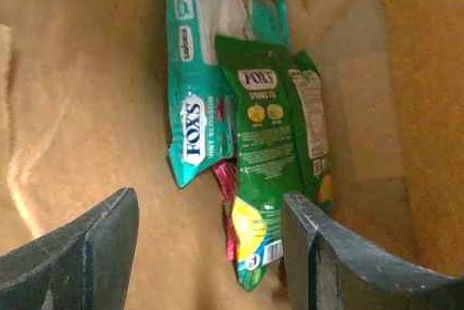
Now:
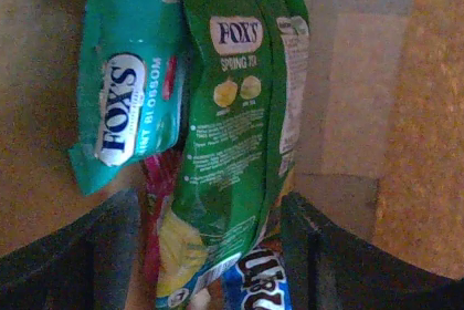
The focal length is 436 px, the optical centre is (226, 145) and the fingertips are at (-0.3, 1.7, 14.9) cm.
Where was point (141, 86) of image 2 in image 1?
[204, 114]
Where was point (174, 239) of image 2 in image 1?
[241, 217]
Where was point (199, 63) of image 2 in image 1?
[235, 97]
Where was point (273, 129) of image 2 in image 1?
[300, 140]
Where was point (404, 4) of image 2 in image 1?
[382, 44]
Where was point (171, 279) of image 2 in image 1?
[245, 247]
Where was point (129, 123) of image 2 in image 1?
[200, 136]
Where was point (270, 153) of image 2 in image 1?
[301, 157]
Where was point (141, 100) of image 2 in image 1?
[205, 122]
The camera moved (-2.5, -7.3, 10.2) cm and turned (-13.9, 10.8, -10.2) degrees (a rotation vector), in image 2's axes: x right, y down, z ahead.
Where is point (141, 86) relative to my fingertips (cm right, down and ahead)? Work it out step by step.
In image 1: (204, 114)
Lens distortion: small
Corrected for the turn = (204, 114) rotated by (13.9, -10.8, 10.2) degrees = (133, -10)
Parallax in y = -10 - 86 = -96 px
Pixels from centre = -10 - 145 = -155 px
Depth = (focal length * move down - pixels from centre * move ahead) / parallax = (436 * (-7.3) - (-155) * 10.2) / (-96) = (-3182.8 - (-1581)) / (-96) = -1601.8 / (-96) = 16.7 cm
Right of the camera = (x - centre x) * depth / focal length = (141 - 226) * 16.7 / 436 = -3.3 cm
Down from the camera = (y - centre y) * depth / focal length = (86 - 145) * 16.7 / 436 = -2.3 cm
From the fingertips = (right, down, depth) - fingertips = (-3.3, -2.3, 16.7) - (-0.3, 1.7, 14.9) = (-3.0, -4.0, 1.8) cm
Would the fingertips close on that exact spot? no
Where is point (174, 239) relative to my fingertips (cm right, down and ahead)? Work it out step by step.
In image 1: (241, 217)
Lens distortion: small
Corrected for the turn = (241, 217) rotated by (13.9, -10.8, 10.2) degrees = (155, 105)
Parallax in y = 105 - 239 = -134 px
Pixels from centre = 105 - 145 = -40 px
Depth = (focal length * move down - pixels from centre * move ahead) / parallax = (436 * (-7.3) - (-40) * 10.2) / (-134) = (-3182.8 - (-408)) / (-134) = -2774.8 / (-134) = 20.7 cm
Right of the camera = (x - centre x) * depth / focal length = (174 - 226) * 20.7 / 436 = -2.5 cm
Down from the camera = (y - centre y) * depth / focal length = (239 - 145) * 20.7 / 436 = 4.5 cm
From the fingertips = (right, down, depth) - fingertips = (-2.5, 4.5, 20.7) - (-0.3, 1.7, 14.9) = (-2.2, 2.8, 5.8) cm
Would the fingertips close on that exact spot? no
